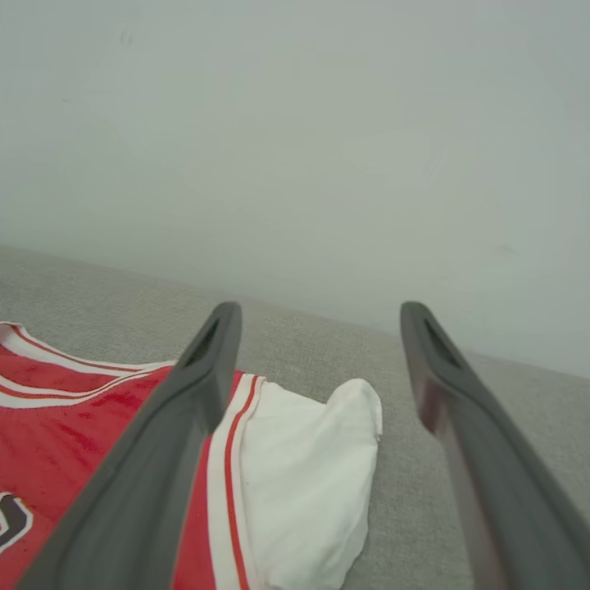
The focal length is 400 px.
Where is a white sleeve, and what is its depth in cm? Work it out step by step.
Location: (311, 439)
Endpoints: (243, 484), (370, 484)
Span in pixels = 370 - 243 = 127 px
True span ≈ 7.1 cm
Depth = focal length * true span / span in pixels = 400 * 7.1 / 127 = 22.4 cm
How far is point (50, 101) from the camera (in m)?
0.58
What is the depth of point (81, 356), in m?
0.30
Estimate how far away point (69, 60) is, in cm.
55.0
